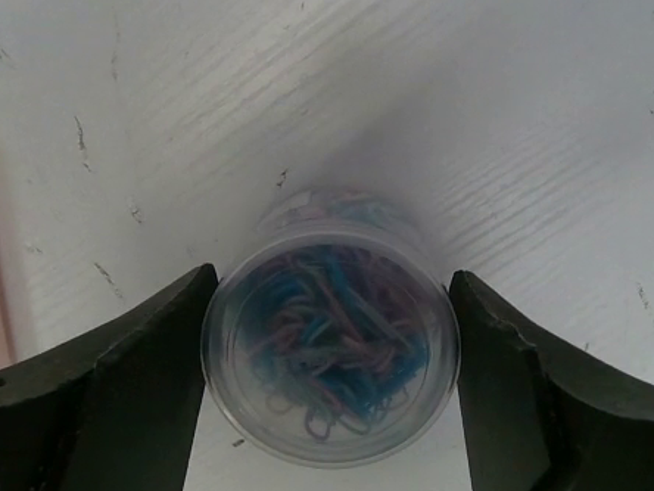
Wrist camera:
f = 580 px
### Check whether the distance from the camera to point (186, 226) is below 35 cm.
yep

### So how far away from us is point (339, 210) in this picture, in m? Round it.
0.16 m

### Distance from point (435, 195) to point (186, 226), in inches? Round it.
3 in

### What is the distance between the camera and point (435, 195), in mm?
176 mm

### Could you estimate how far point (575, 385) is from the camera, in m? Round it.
0.08 m

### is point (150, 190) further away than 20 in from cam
nope

